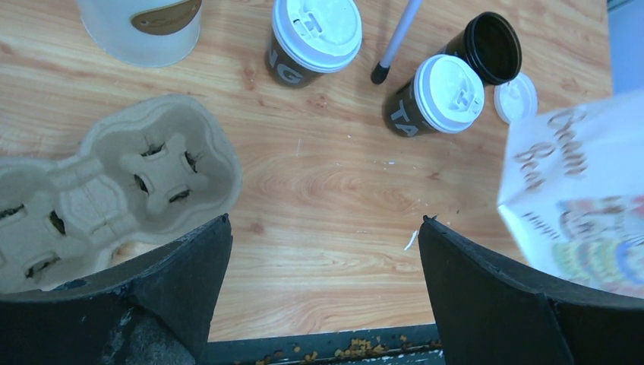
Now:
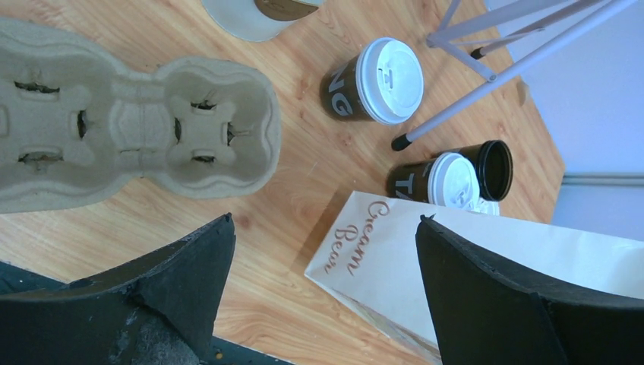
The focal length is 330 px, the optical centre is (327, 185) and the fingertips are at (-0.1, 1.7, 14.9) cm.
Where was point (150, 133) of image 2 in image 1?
[104, 205]
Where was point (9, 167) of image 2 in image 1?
[20, 287]
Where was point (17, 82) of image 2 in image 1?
out of view
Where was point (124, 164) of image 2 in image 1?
[101, 241]
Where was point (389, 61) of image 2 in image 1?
[303, 5]
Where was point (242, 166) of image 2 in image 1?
[215, 185]
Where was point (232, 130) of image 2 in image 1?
[192, 157]
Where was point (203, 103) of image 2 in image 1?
[152, 148]
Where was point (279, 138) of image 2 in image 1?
[229, 144]
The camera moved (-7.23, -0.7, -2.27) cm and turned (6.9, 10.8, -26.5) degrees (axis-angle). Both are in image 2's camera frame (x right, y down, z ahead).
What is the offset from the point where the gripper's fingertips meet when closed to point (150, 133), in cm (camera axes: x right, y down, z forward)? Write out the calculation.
Same point in image 1: (104, 205)
Lens distortion: small
With the camera's turn undone = (104, 205) rotated by (-6.9, -10.8, 26.5) degrees = (11, 116)
Parallax in x = 11 - 150 = -139 px
Pixels from centre = 11 - 327 = -316 px
Depth = (focal length · move right - pixels from centre · move ahead) / parallax = (330 · (-7.23) - (-316) · (-2.27)) / (-139) = (-2385.9 - 717.32) / (-139) = -3103.22 / (-139) = 22.3 cm
Right of the camera ≈ -12.1 cm
Down from the camera ≈ -3.6 cm
From the fingertips = (right, down, depth) - fingertips = (-12.1, -3.6, 22.3) - (-0.1, 1.7, 14.9) = (-12.0, -5.3, 7.4) cm
Is that point where the fingertips would close? no
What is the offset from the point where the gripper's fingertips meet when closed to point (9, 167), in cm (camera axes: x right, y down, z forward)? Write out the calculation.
Same point in image 1: (20, 287)
Lens distortion: small
With the camera's turn undone = (20, 287) rotated by (-6.9, -10.8, 26.5) degrees = (-160, 154)
Parallax in x = -160 - 9 = -169 px
Pixels from centre = -160 - 327 = -487 px
Depth = (focal length · move right - pixels from centre · move ahead) / parallax = (330 · (-7.23) - (-487) · (-2.27)) / (-169) = (-2385.9 - 1105.49) / (-169) = -3491.39 / (-169) = 20.7 cm
Right of the camera ≈ -20.3 cm
Down from the camera ≈ -1.1 cm
From the fingertips = (right, down, depth) - fingertips = (-20.3, -1.1, 20.7) - (-0.1, 1.7, 14.9) = (-20.2, -2.8, 5.8) cm
Is that point where the fingertips would close? no
